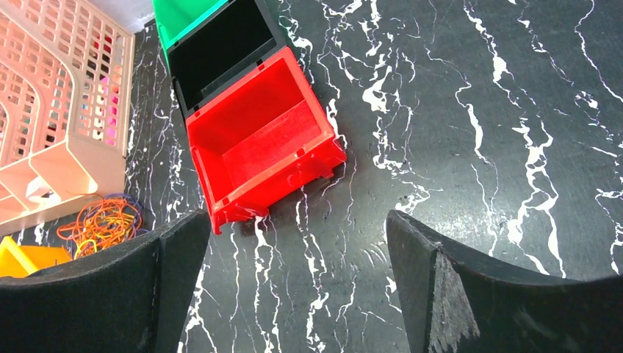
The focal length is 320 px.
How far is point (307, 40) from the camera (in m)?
0.423
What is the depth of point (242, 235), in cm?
38.3
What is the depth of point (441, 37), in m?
0.348
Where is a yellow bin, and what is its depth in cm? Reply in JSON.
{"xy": [24, 260], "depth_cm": 41.3}
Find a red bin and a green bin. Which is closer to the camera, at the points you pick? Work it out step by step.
Red bin: at (264, 145), depth ~ 39.9 cm
Green bin: at (178, 14), depth ~ 48.4 cm
Comparison: 39.9 < 48.4
Answer: red bin
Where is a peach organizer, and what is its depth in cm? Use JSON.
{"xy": [65, 45], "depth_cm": 46.2}
